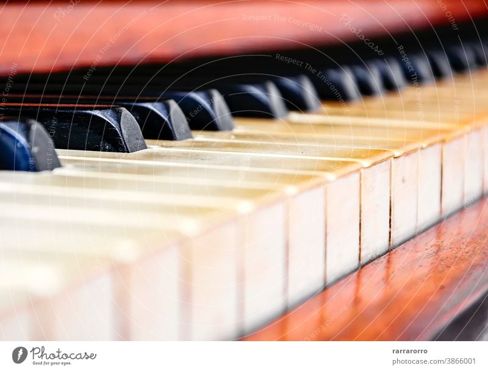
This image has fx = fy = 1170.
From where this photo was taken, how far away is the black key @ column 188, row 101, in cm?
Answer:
Approximately 33 cm
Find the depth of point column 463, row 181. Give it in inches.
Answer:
Approximately 14 in
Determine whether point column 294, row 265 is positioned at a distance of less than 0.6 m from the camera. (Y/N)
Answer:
Y
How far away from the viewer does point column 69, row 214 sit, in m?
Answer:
Approximately 0.24 m
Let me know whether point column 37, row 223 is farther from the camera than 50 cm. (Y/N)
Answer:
N
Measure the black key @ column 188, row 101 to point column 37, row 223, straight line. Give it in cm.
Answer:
Approximately 10 cm
